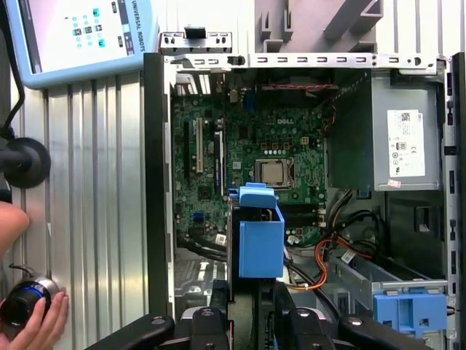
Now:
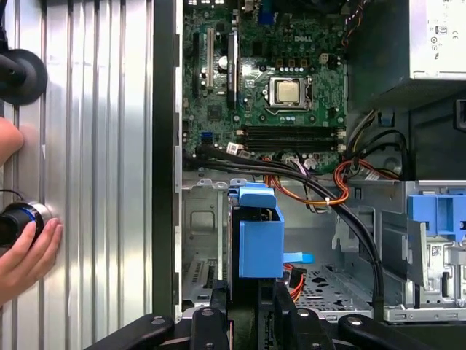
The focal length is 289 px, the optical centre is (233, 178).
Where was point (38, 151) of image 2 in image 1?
[44, 229]
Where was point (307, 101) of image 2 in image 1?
[290, 180]
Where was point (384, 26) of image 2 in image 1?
[355, 129]
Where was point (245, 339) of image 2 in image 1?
moved
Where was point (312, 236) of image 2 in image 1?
[297, 300]
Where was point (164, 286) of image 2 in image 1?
out of view
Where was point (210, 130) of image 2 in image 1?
[201, 210]
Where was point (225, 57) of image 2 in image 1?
[213, 143]
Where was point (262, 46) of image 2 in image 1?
[247, 129]
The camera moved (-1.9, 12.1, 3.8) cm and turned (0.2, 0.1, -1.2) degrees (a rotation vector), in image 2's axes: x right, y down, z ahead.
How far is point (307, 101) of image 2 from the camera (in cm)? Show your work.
Same point in image 1: (290, 180)
Lens distortion: small
With the camera's turn undone = (290, 180) rotated by (-0.2, -0.1, 1.2) degrees = (289, 182)
Disparity in y = 182 − 101 = 81 px
Pixels from centre = 182 − 178 = 4 px
Depth = (focal length × move down − pixels from centre × move ahead) ÷ disparity = (289 × 12.1 − 4 × 3.8) ÷ 81 = (3496.9 − 15.2) ÷ 81 = 3481.7 ÷ 81 = 43.0 cm
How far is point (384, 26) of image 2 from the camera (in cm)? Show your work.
Same point in image 1: (355, 129)
Lens distortion: small
With the camera's turn undone = (355, 129) rotated by (-0.2, -0.1, 1.2) degrees = (355, 133)
Disparity in y = 133 − 26 = 107 px
Pixels from centre = 133 − 178 = -45 px
Depth = (focal length × move down − pixels from centre × move ahead) ÷ disparity = (289 × 12.1 − (-45) × 3.8) ÷ 107 = (3496.9 − (-171)) ÷ 107 = 3667.9 ÷ 107 = 34.3 cm
